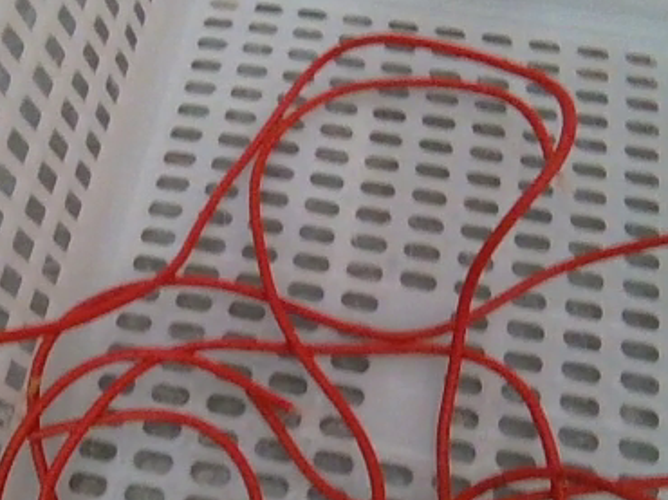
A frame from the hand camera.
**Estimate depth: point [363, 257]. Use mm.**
About 215 millimeters.

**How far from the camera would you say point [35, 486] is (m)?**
About 0.174 meters.

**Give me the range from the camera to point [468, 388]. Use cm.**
About 19.9 centimeters.

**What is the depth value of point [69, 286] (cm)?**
About 19.5 centimeters.

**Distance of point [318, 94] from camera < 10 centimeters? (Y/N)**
N.

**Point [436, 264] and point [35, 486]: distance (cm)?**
About 12.9 centimeters.

